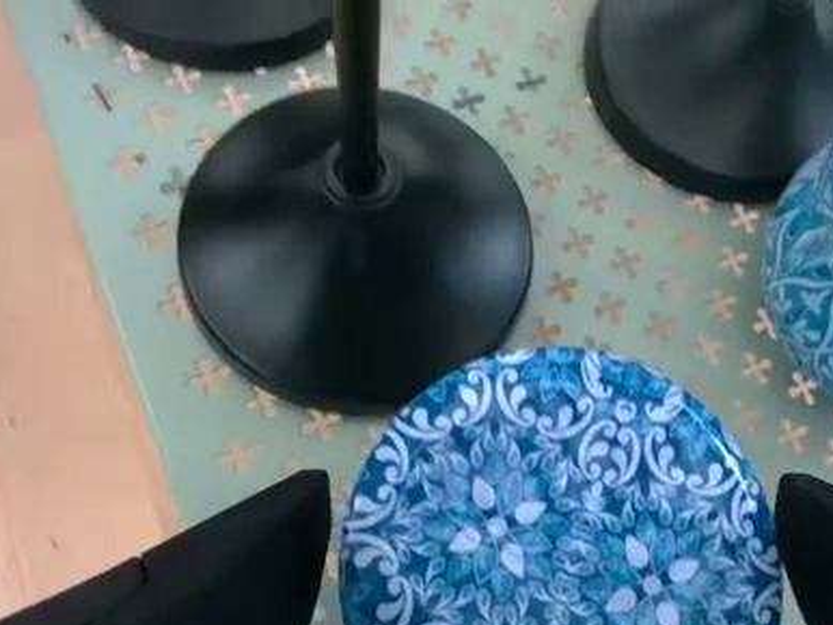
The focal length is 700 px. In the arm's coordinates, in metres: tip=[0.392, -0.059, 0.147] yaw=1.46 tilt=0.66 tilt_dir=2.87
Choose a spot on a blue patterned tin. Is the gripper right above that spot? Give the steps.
Blue patterned tin: pixel (555, 537)
Where the gripper would land: (562, 501)
Offset right in the picture ≈ -0.005 m
Offset up in the picture ≈ -0.007 m
Picture right, in the arm's axes = (cos(yaw), sin(yaw)) = (cos(1.46), sin(1.46)) = (0.111, 0.994)
Picture up, in the arm's axes = (-sin(yaw), cos(yaw)) = (-0.994, 0.111)
Move = offset right * picture right + offset up * picture up = -0.005 * (0.111, 0.994) + (-0.007) * (-0.994, 0.111) = (0.006, -0.006) m
Target = tip + move = (0.392, -0.059) + (0.006, -0.006) = (0.398, -0.065) m
Distance to move = sqrt(0.006^2 + (-0.006)^2) = 0.008 m
Lined up (within 0.02 m)? 0.008 < 0.02, so yes
